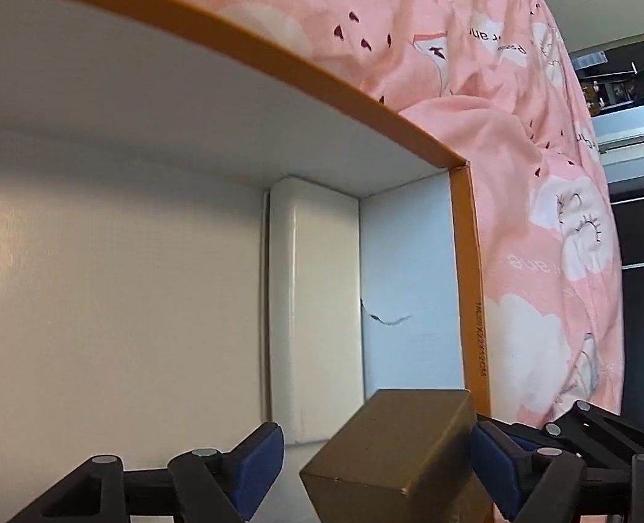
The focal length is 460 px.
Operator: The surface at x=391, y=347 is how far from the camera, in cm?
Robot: 28.2 cm
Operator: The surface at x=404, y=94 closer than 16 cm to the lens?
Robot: no
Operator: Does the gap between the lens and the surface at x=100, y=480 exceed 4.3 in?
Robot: no
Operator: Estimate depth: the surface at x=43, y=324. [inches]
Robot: 7.2 in
